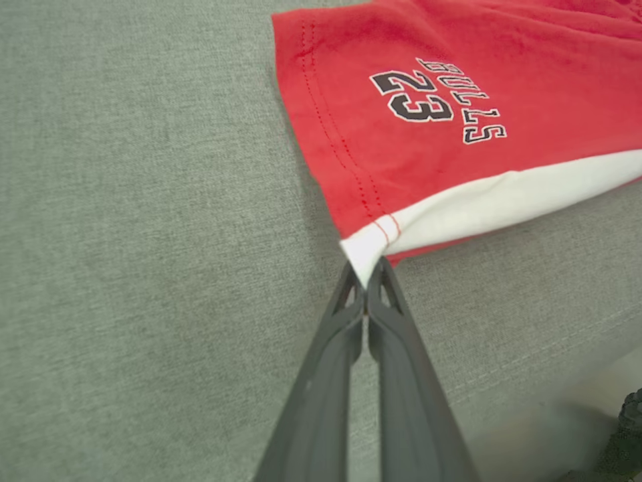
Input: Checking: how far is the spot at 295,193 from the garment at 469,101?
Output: 0.098 metres
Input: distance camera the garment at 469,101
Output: 0.151 metres
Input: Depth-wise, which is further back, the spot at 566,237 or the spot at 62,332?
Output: the spot at 566,237
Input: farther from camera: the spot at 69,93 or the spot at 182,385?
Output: the spot at 69,93
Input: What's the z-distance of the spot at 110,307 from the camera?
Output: 0.118 metres
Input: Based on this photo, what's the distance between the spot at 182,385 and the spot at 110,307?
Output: 0.036 metres
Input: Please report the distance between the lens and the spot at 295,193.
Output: 0.135 metres
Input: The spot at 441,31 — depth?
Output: 0.167 metres
